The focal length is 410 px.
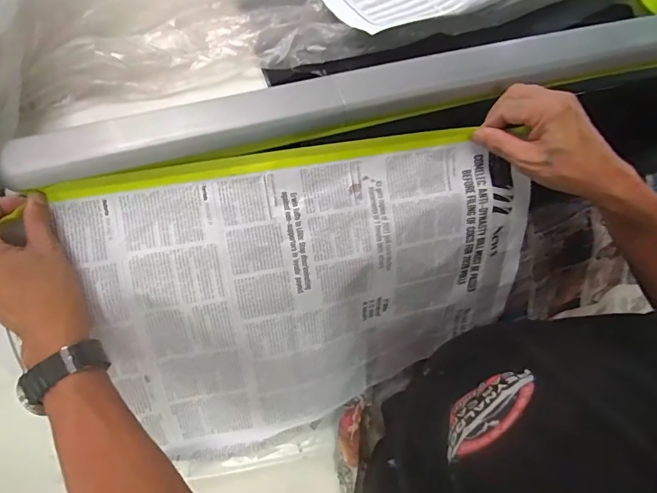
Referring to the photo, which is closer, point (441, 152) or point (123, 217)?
point (123, 217)

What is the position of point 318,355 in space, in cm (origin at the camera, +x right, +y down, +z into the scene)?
(-1.2, 12.6, 46.8)

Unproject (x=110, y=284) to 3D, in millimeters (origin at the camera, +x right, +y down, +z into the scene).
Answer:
(-212, 36, 386)

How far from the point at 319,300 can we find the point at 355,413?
216mm

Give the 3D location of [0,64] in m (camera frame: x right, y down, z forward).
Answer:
(-0.342, -0.190, 0.412)

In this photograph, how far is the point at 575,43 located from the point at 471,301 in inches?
12.33

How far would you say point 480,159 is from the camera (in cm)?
45.1

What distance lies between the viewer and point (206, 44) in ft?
1.628

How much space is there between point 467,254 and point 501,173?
97 millimetres

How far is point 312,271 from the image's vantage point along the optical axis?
43.0 centimetres

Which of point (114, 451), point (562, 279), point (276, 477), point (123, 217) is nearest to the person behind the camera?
point (114, 451)

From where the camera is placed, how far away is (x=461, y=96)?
1.427ft

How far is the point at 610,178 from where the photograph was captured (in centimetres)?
37.1

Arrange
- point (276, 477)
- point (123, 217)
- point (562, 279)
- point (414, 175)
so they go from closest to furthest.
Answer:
1. point (123, 217)
2. point (414, 175)
3. point (562, 279)
4. point (276, 477)

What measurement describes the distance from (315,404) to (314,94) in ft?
1.169

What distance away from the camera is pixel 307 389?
0.481 meters

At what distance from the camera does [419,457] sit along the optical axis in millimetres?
385

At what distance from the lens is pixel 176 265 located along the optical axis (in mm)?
401

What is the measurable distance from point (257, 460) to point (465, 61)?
1.949 ft

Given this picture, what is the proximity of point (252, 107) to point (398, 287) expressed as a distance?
0.257 meters

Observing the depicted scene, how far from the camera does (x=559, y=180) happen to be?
0.387 metres

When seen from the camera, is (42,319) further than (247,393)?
No

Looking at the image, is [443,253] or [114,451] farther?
[443,253]
